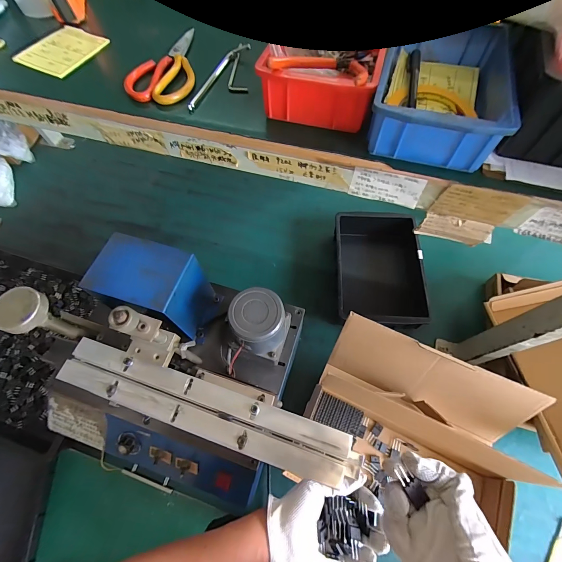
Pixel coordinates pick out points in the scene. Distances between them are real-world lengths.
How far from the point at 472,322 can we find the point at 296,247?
1.620 feet

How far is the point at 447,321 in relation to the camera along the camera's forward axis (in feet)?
2.368

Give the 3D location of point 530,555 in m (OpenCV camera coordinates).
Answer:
(0.443, 0.488, 0.522)

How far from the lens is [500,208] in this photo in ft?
1.090

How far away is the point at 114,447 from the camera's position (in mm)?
479

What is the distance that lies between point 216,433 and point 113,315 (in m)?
0.173

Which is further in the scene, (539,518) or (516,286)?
(516,286)

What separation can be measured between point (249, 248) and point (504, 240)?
713 millimetres

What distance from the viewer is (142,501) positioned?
1137 millimetres

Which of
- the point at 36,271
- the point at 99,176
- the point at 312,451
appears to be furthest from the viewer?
the point at 99,176

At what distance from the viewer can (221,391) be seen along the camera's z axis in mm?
352

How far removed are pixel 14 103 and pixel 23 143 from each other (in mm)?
775

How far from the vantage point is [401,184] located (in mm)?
350

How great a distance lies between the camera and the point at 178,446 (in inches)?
18.20

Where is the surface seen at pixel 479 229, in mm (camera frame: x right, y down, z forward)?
(252, -65, 373)

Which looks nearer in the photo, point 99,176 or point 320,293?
point 320,293

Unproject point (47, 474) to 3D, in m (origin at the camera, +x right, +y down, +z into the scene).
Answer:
(-0.928, 0.766, 1.164)

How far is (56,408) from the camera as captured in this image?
48.9 cm

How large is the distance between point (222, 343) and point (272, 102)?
0.356 meters

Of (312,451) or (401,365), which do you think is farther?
(401,365)

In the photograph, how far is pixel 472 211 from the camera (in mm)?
349

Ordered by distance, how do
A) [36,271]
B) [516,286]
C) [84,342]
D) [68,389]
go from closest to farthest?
1. [84,342]
2. [68,389]
3. [516,286]
4. [36,271]

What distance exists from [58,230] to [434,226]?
0.979 meters
